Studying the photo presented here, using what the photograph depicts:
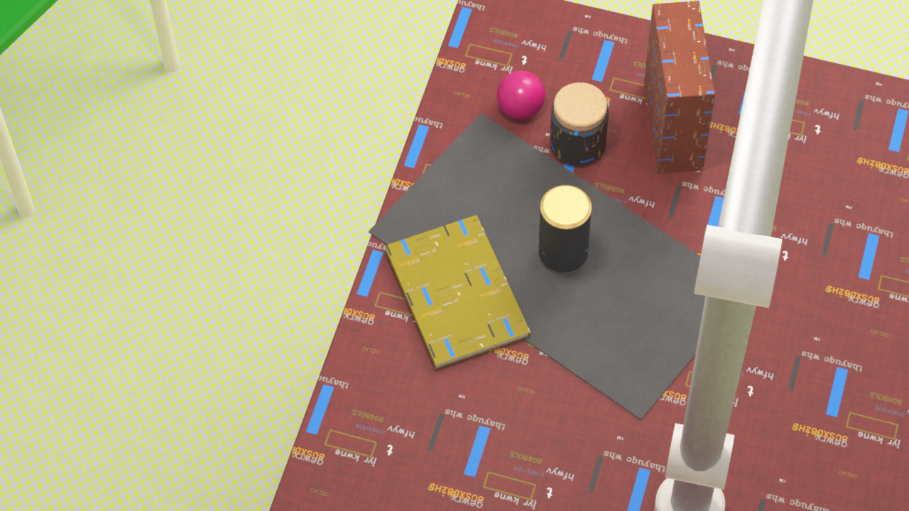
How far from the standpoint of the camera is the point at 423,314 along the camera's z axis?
9.344 feet

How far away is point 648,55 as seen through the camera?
9.743ft

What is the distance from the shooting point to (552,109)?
292.5cm

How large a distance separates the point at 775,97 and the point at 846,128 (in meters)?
0.892

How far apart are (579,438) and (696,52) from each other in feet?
1.736

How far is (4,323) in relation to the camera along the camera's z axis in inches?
143.18

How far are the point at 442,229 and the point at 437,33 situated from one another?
1079mm

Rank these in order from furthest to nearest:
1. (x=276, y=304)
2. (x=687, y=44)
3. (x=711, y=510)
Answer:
(x=276, y=304), (x=687, y=44), (x=711, y=510)

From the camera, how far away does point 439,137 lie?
9.856 ft

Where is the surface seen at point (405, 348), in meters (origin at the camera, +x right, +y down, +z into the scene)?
(-0.063, 0.122, 2.838)

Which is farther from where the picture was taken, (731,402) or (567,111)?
(567,111)

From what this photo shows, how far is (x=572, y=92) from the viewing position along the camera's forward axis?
2916 mm

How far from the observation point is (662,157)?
2.934 m

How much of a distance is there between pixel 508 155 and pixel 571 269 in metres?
0.204

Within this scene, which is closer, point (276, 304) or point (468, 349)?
point (468, 349)

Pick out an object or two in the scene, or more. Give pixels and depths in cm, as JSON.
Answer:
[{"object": "can", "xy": [564, 228], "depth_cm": 278.7}, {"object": "ball", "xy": [520, 95], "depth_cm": 296.4}]

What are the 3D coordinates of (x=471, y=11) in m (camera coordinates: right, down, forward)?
(0.025, -0.348, 3.112)

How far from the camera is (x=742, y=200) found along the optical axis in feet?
6.740
